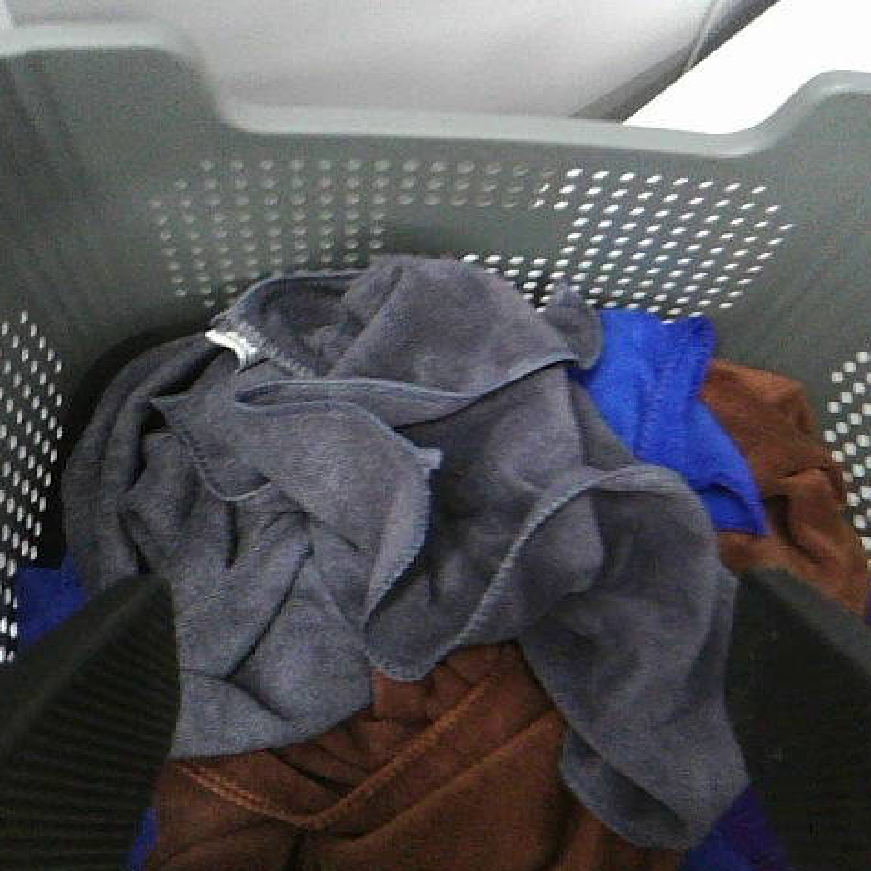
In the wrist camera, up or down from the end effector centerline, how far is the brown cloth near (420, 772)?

down by 150 millimetres

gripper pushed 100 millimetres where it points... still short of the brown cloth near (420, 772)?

yes

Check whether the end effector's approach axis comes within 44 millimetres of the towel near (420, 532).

no

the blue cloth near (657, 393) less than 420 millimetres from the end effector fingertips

yes

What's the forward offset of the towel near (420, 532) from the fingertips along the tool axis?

approximately 143 millimetres

